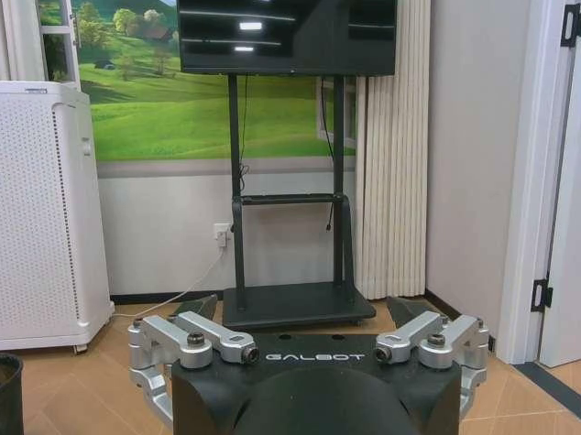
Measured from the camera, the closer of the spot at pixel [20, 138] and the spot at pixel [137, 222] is the spot at pixel [20, 138].
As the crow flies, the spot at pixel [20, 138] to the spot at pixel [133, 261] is 0.8 m.
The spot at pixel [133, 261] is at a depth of 1.9 m.
